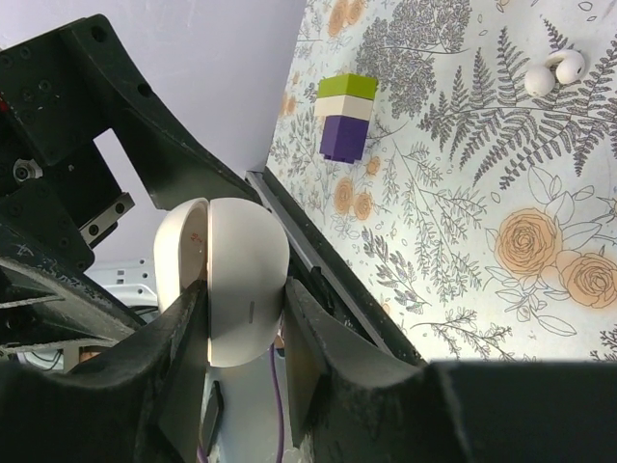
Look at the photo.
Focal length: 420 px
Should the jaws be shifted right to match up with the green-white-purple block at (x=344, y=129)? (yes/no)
Yes
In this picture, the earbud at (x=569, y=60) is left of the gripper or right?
Right
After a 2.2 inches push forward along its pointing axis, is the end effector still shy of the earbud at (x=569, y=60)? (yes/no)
Yes
